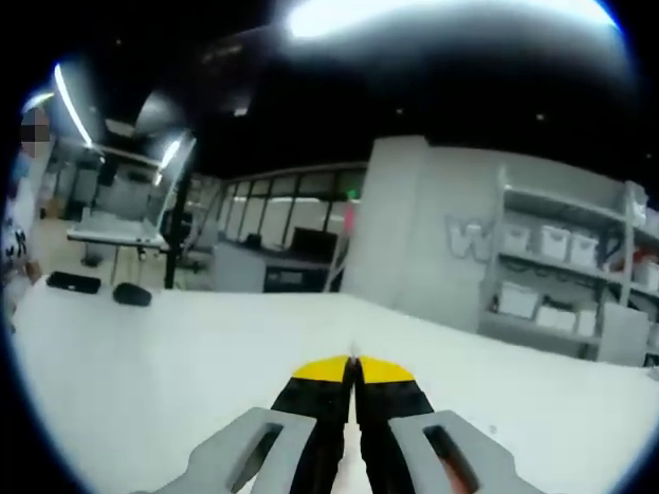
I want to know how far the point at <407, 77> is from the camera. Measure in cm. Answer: 170.9 centimeters.
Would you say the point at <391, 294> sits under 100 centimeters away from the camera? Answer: Nope.
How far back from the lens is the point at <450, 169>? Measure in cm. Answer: 249.8 centimeters.
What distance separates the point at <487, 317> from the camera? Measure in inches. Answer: 61.9 inches.
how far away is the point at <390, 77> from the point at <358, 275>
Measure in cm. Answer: 239.3 centimeters.
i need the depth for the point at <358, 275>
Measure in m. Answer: 2.818 meters.
